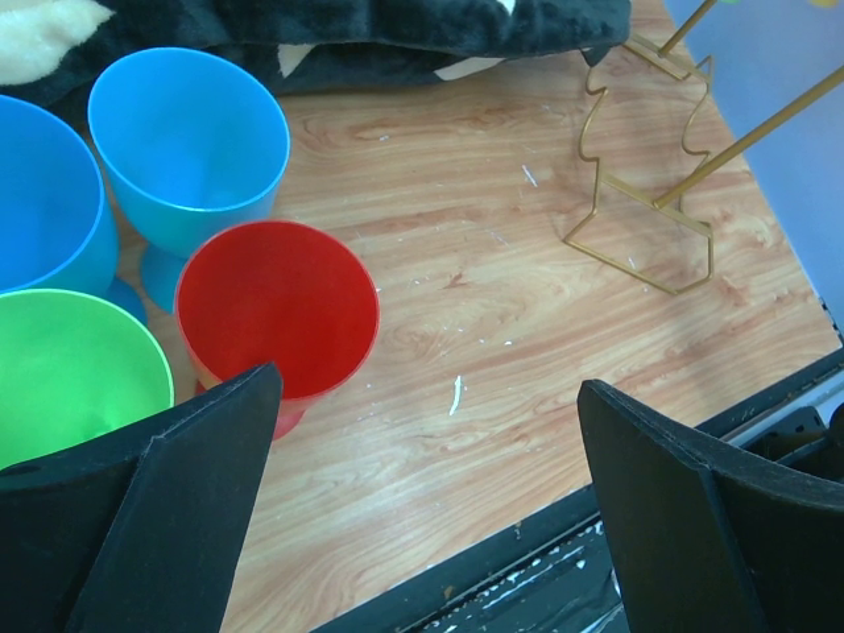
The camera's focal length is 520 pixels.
For the red cup at (273, 290) to be kept by the crop, which half of the frame should be trimmed off, left or right?
right

Which way, left or right, should a helper shove the red cup at (273, 290), as seen by the camera, so the gap between it and the gripper shrinks?
right

